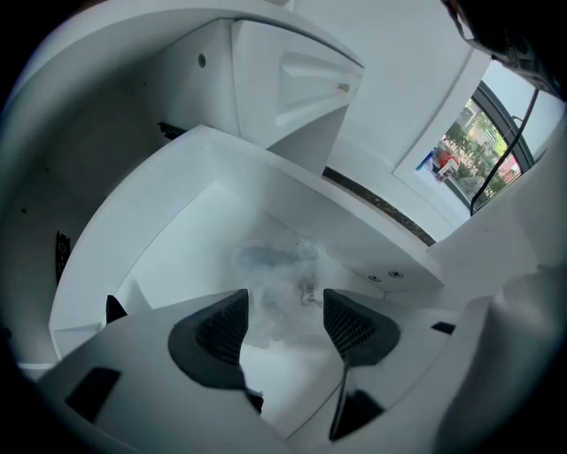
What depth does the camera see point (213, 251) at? approximately 130 mm
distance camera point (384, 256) approximately 100 mm
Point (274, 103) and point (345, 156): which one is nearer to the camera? point (274, 103)
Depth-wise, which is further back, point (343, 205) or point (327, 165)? point (327, 165)
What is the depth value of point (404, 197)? approximately 711 mm
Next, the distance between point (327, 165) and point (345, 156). approximately 149 mm
